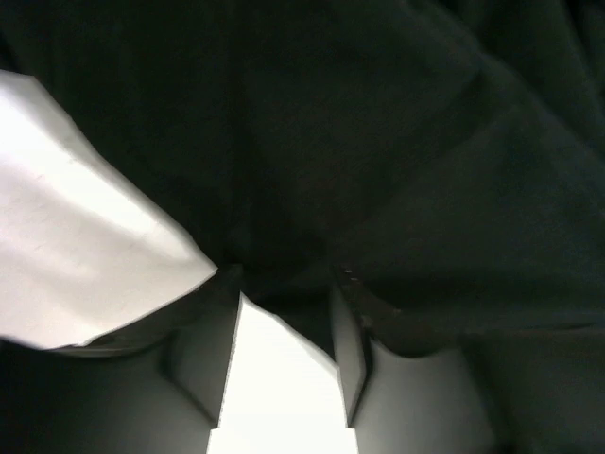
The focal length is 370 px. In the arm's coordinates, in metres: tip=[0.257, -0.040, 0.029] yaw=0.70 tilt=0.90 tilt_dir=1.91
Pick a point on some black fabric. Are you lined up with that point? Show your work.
Black fabric: at (414, 142)
Spot straight below the gripper: (274, 265)
Offset right in the image ~ 0.065 m
Offset up in the image ~ 0.057 m
Image right, in the arm's axes = (cos(yaw), sin(yaw)) = (cos(0.70), sin(0.70)) = (0.765, 0.644)
Image up, in the arm's axes = (-sin(yaw), cos(yaw)) = (-0.644, 0.765)
Move = offset right * image right + offset up * image up = 0.065 * (0.765, 0.644) + 0.057 * (-0.644, 0.765) = (0.013, 0.085) m
Target = tip + move = (0.257, -0.040) + (0.013, 0.085) = (0.270, 0.045) m
Length of the move = sqrt(0.013**2 + 0.085**2) = 0.086 m
Lined up (within 0.02 m)? 0.086 >= 0.02, so no
